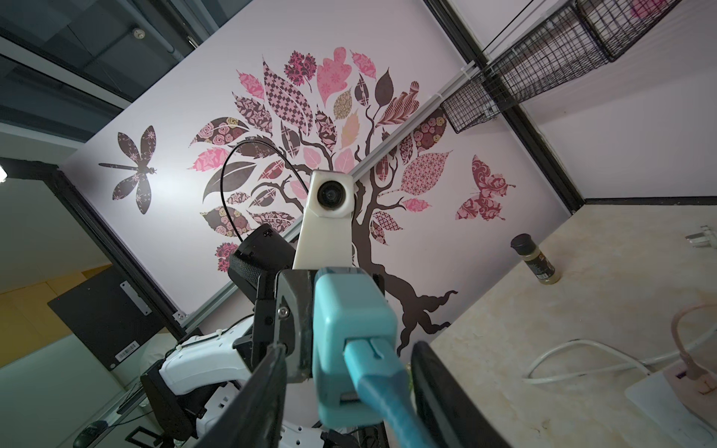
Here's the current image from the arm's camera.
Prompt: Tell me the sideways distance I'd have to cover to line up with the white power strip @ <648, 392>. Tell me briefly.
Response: 34.2 centimeters to the right.

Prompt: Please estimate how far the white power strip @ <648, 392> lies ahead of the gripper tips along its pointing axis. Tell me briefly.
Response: Looks like 11.3 centimeters.

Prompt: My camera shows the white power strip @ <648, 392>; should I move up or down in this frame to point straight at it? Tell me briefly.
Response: Down, in the image.

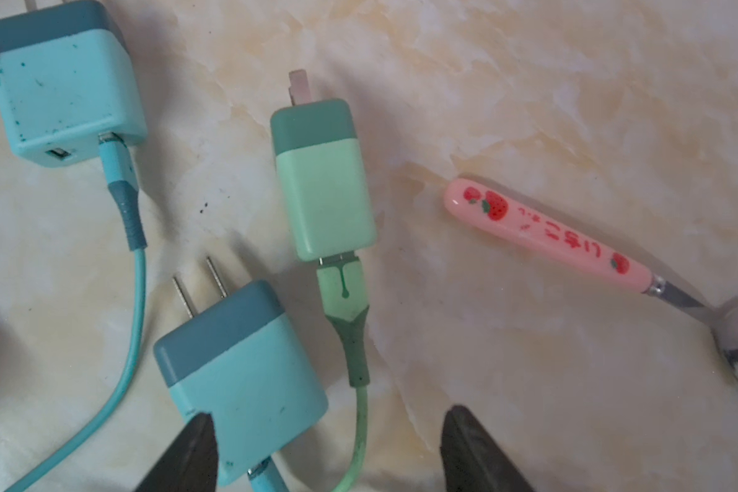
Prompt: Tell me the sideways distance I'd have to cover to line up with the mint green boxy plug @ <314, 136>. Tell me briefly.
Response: 0.6 centimeters to the left.

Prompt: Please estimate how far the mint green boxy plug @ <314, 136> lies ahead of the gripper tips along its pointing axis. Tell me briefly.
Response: Looks like 6.2 centimeters.

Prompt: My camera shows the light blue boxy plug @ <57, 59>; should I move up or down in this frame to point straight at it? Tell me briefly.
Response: Up, in the image.

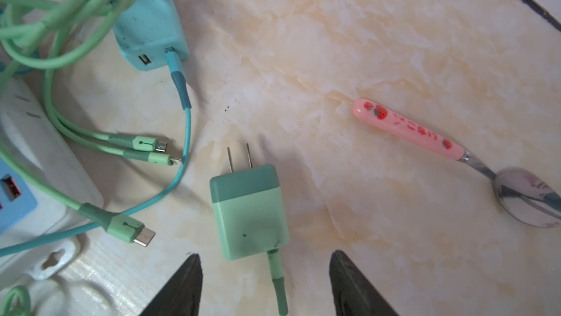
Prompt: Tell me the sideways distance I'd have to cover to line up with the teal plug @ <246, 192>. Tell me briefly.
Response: 1.3 centimeters to the left.

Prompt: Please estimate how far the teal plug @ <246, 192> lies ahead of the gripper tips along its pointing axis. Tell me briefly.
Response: Looks like 3.8 centimeters.

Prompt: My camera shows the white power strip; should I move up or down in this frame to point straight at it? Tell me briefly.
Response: Up, in the image.

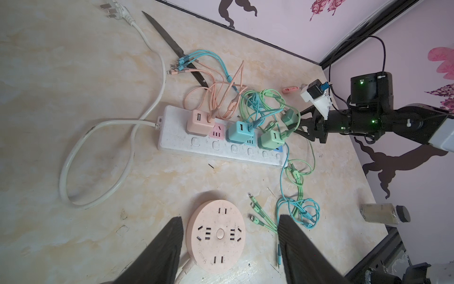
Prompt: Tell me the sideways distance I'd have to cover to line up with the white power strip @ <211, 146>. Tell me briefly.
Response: 3.3 centimeters to the left.

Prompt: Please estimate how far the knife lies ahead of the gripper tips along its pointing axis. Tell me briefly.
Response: Looks like 37.7 centimeters.

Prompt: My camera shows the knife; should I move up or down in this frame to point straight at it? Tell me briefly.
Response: Up, in the image.

